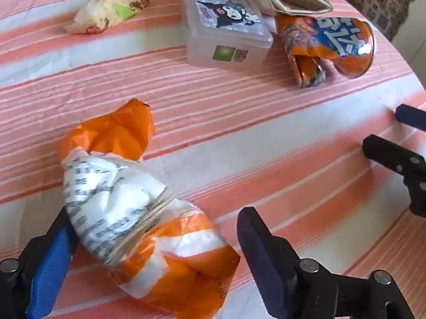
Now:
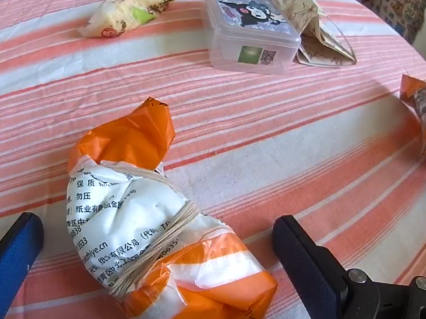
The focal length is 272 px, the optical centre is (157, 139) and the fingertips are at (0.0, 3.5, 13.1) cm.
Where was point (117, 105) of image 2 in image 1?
[101, 100]
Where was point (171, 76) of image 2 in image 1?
[151, 72]
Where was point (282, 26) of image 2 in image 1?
[256, 26]
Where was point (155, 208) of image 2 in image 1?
[141, 192]
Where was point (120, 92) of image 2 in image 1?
[104, 88]
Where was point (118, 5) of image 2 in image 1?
[102, 3]
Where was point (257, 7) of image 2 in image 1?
[233, 7]
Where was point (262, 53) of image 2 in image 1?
[235, 51]
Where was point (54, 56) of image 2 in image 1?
[42, 52]
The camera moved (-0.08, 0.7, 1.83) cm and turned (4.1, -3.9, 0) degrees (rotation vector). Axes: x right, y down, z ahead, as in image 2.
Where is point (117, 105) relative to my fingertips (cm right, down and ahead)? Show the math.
Same point in image 1: (101, 100)
Lens distortion: small
Without the rotation = (101, 100) rotated by (-4.1, 3.9, 0) degrees = (120, 120)
Shift in y = 120 - 105 = 15 px
Pixels from centre = 120 - 139 = -19 px
Depth = (focal length × move down - pixels from centre × move ahead) / shift = (272 × 0.7 - (-19) × 1.83) / 15 = (190.4 - (-34.77)) / 15 = 225.17 / 15 = 15.0 cm
Right of the camera = (x - centre x) × depth / focal length = (117 - 157) × 15.0 / 272 = -2.2 cm
Down from the camera = (y - centre y) × depth / focal length = (105 - 139) × 15.0 / 272 = -1.9 cm
Offset = (right, down, depth) - fingertips = (-2.2, -1.9, 15.0) - (0.0, 3.5, 13.1) = (-2.2, -5.4, 1.9) cm
Would closing now pinch that exact spot? no
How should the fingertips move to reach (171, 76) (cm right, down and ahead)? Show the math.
Same point in image 1: (151, 72)
Lens distortion: small
Without the rotation = (151, 72) rotated by (-4.1, 3.9, 0) degrees = (169, 92)
Shift in y = 92 - 76 = 16 px
Pixels from centre = 92 - 139 = -47 px
Depth = (focal length × move down - pixels from centre × move ahead) / shift = (272 × 0.7 - (-47) × 1.83) / 16 = (190.4 - (-86.01)) / 16 = 276.41 / 16 = 17.3 cm
Right of the camera = (x - centre x) × depth / focal length = (171 - 157) × 17.3 / 272 = 0.9 cm
Down from the camera = (y - centre y) × depth / focal length = (76 - 139) × 17.3 / 272 = -4.0 cm
Offset = (right, down, depth) - fingertips = (0.9, -4.0, 17.3) - (0.0, 3.5, 13.1) = (0.9, -7.5, 4.2) cm
Would closing now pinch that exact spot? no
